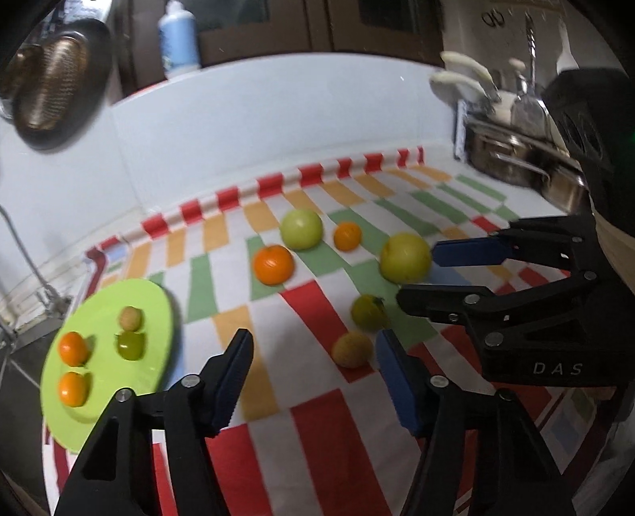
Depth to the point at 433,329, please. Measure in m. 0.181 m
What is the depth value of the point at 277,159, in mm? 406 mm
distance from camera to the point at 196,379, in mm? 71 mm
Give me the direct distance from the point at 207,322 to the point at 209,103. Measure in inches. 12.7 in
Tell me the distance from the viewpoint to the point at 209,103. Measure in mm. 302 mm
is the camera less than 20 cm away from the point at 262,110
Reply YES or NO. NO
